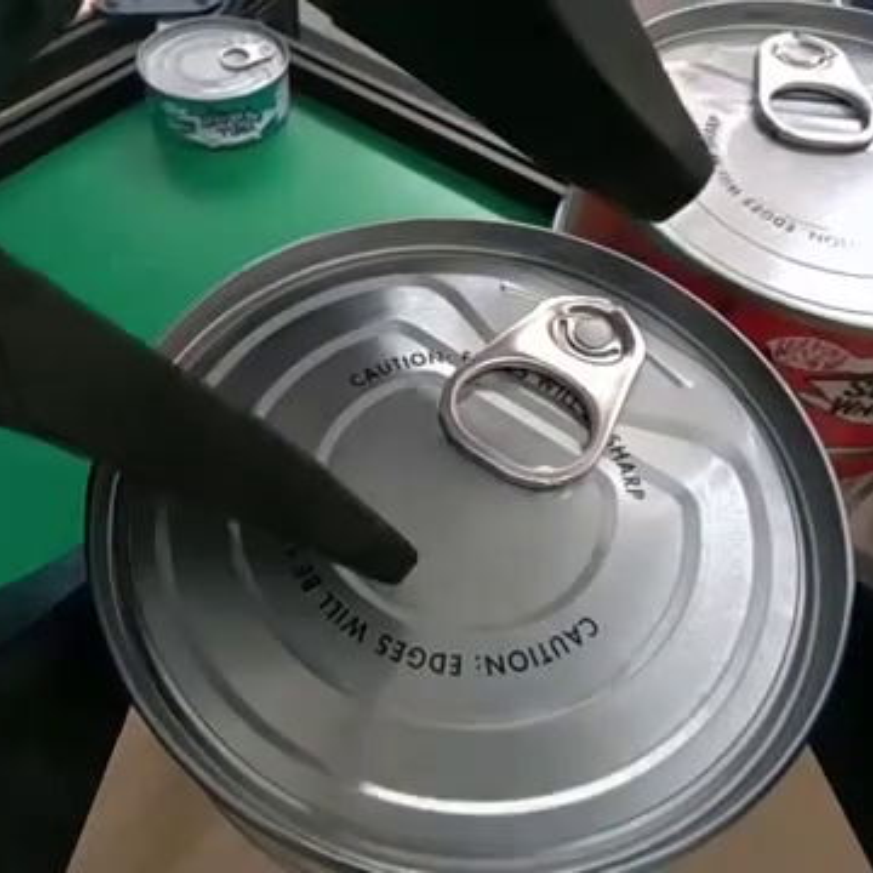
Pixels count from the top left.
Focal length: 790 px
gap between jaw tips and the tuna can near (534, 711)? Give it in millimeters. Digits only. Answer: 35
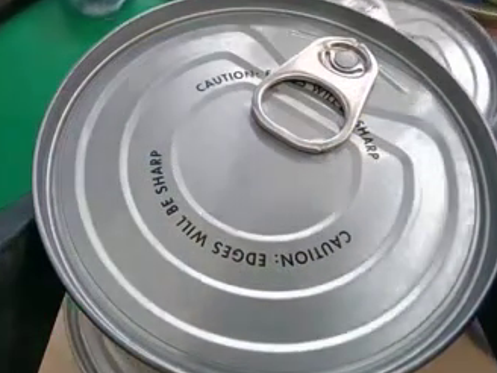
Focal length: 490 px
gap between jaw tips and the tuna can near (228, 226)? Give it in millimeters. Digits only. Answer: 32
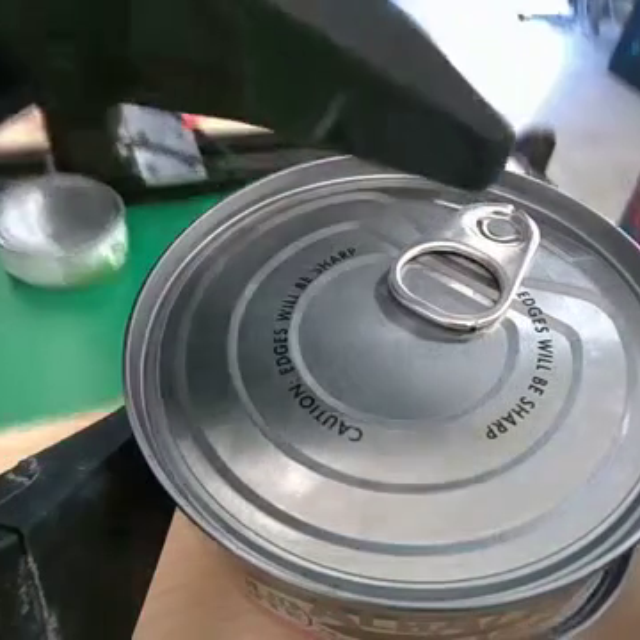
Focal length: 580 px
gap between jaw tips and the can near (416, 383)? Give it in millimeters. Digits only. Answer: 30
